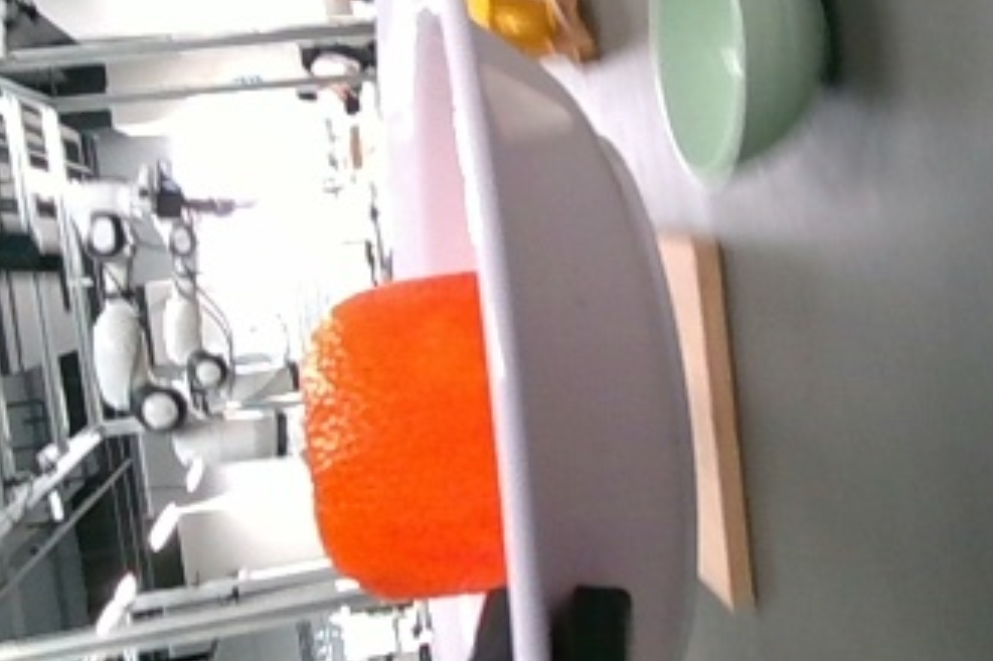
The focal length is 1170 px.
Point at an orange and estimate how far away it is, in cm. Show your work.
Pixel: (405, 439)
Edge pixels: (382, 287), (415, 599)
Size in pixels = √((415 - 382)² + (599 - 287)²) = 314 px
True size ≈ 5.4 cm
Distance from the camera = focal length × true size / size in pixels = 1170 × 5.4 / 314 = 20.1 cm
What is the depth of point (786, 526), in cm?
67.7
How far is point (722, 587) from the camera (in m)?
0.77
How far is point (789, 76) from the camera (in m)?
0.52
